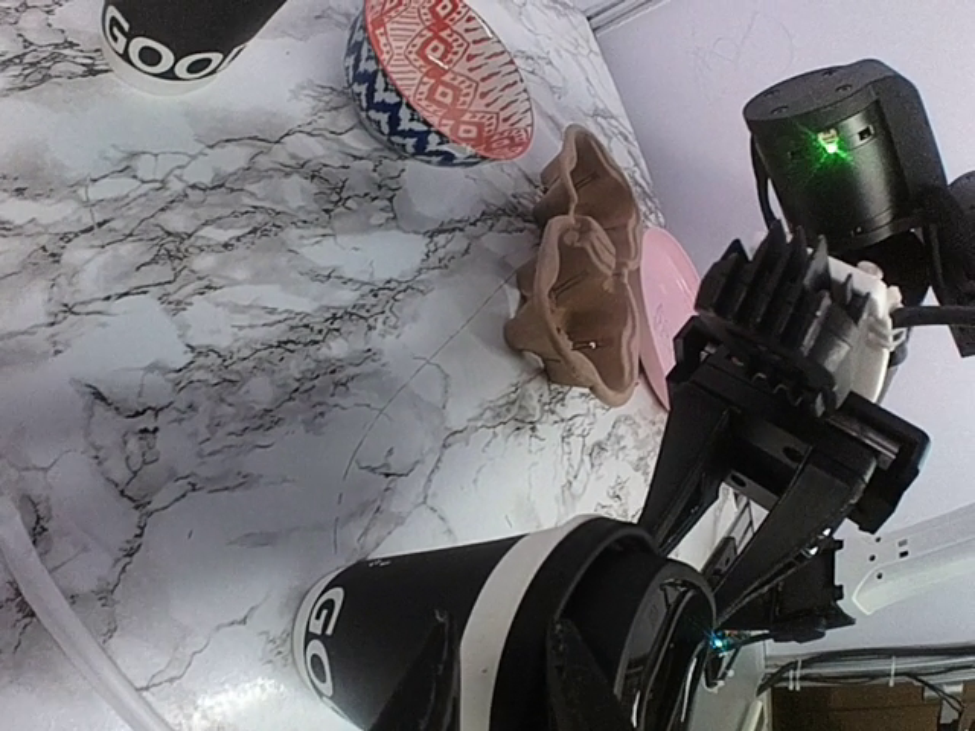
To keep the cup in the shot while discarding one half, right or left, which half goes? right
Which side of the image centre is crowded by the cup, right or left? left
